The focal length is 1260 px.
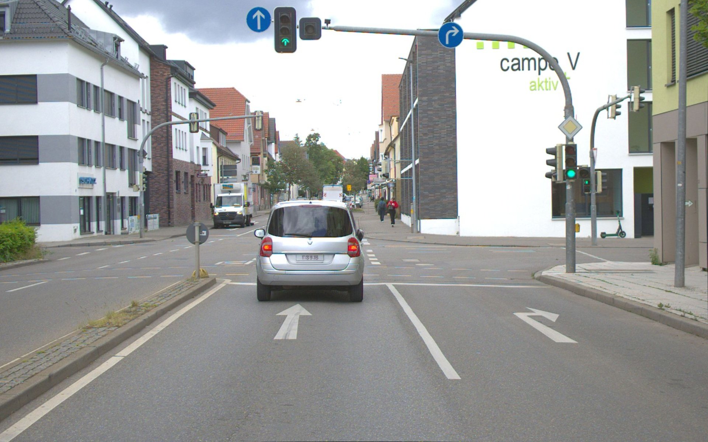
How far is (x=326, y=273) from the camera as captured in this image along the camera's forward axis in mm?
18573

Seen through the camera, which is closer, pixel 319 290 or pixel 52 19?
pixel 319 290

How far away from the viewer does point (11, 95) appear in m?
57.7

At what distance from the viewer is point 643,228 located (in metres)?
58.3

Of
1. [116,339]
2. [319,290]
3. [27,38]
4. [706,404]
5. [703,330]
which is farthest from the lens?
[27,38]

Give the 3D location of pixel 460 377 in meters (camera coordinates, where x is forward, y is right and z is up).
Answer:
(11.00, 0.94, -1.39)

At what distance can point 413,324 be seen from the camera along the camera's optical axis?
15.8 meters

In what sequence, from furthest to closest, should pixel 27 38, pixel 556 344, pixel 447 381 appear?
pixel 27 38
pixel 556 344
pixel 447 381

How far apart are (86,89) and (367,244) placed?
42334 mm

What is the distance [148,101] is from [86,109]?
16.1m

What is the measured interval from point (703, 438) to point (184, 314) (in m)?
9.53

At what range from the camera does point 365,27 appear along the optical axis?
29154 mm

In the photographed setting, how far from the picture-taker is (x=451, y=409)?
30.6ft

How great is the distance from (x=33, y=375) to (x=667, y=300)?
11429 mm

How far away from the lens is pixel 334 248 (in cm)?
1867

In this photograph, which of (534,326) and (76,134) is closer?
(534,326)

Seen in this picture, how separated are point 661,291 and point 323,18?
11602mm

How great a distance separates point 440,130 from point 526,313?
4136 centimetres

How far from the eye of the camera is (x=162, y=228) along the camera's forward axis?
232ft

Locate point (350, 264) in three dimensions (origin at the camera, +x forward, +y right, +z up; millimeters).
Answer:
(18655, -11, -707)

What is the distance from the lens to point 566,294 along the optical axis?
21758mm

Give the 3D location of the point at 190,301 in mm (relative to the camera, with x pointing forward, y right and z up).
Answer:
(18621, -2372, -1251)

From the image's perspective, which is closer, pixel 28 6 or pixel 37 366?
pixel 37 366
